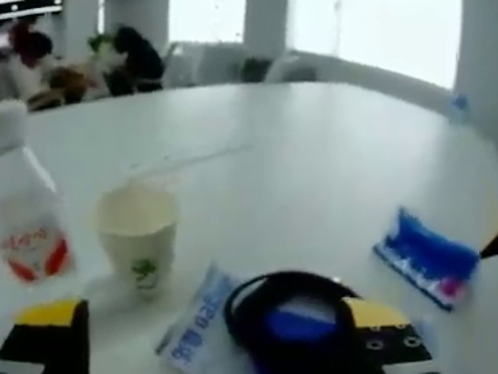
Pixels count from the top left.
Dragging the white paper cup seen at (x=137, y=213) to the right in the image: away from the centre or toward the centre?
Toward the centre.

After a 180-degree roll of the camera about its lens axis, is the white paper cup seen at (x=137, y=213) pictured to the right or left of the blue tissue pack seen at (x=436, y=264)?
Right.

